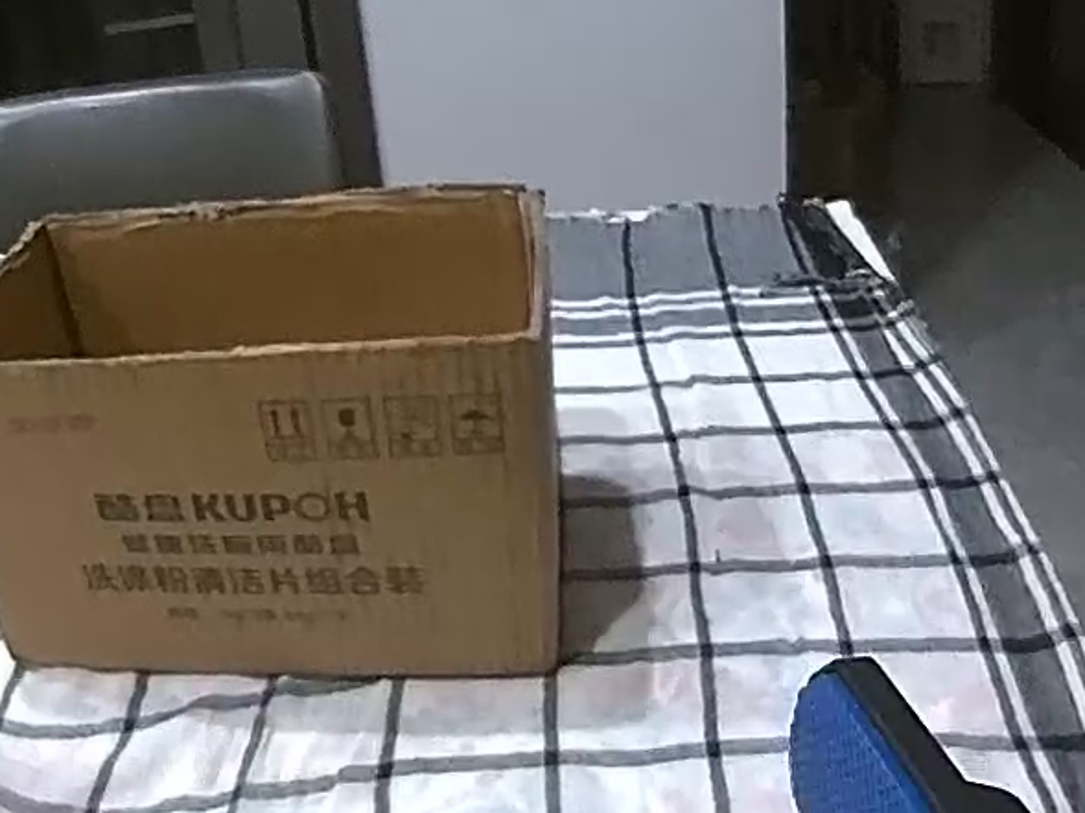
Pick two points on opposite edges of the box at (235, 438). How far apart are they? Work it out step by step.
True size ≈ 20.3 cm
Endpoints: (227, 205), (244, 670)
Size in pixels = √((244 - 227)² + (670 - 205)²) = 465 px
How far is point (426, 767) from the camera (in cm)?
39.5
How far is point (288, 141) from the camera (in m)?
0.902
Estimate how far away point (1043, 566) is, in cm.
42.5
